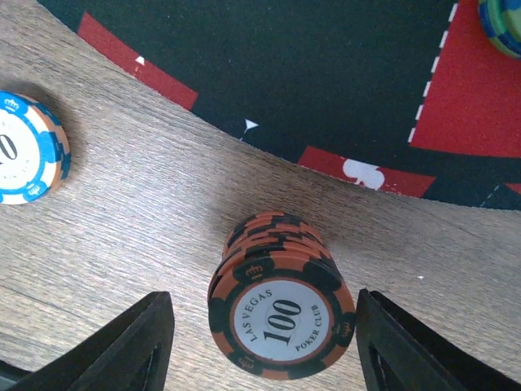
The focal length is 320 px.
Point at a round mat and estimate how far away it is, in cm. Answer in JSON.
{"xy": [326, 73], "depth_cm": 10.3}
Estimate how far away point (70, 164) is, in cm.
12.0
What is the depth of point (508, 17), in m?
0.089
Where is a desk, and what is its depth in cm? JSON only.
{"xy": [122, 236], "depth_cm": 12.7}
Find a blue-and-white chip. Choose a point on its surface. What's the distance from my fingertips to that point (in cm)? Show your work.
Where the fingertips would meet: at (264, 310), depth ~ 9.5 cm
Blue-and-white chip: at (28, 151), depth ~ 10.9 cm
Forward = object depth - fingertip depth = 10.9 - 9.5 = 1.4 cm
Right of the fingertips ~ -8.1 cm
Down from the fingertips ~ -5.0 cm
Distance = sqrt(forward**2 + right**2 + down**2) = sqrt(1.4**2 + (-8.1)**2 + (-5.0)**2) = 9.6 cm
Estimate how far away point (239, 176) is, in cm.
11.7
